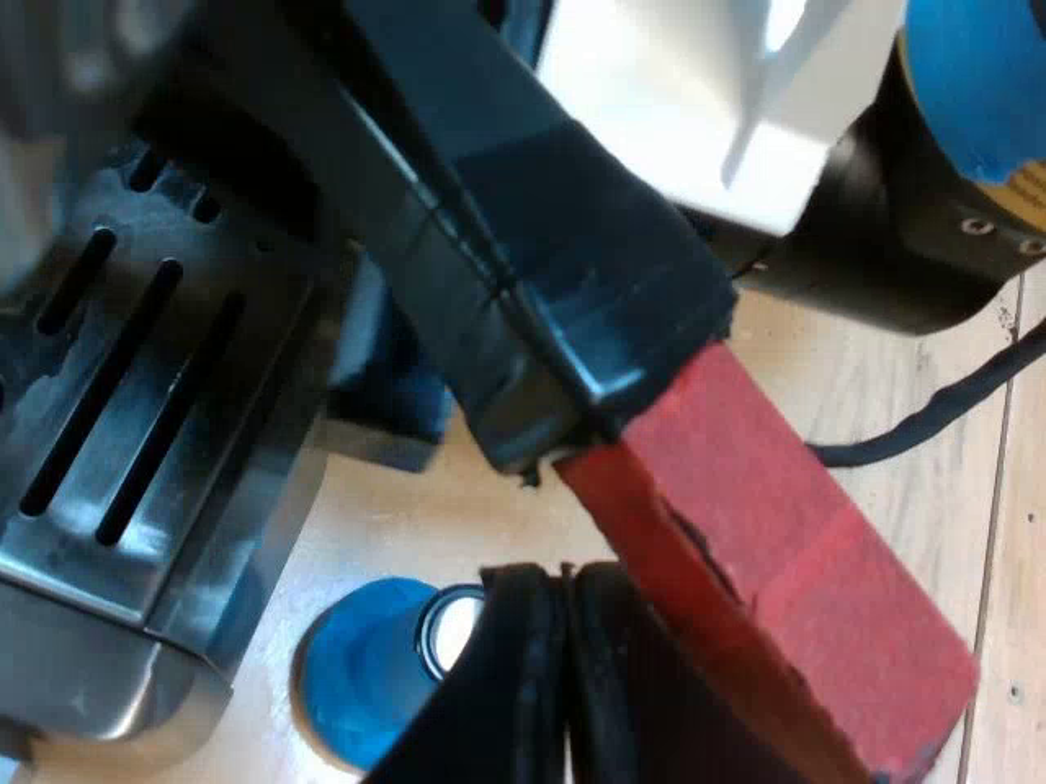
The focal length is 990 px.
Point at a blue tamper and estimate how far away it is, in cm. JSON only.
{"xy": [363, 678], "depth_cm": 24.5}
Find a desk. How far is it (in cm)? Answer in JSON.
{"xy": [393, 523], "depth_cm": 28.4}
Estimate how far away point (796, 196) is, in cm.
15.8
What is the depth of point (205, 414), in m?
0.220
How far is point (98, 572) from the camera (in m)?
0.200
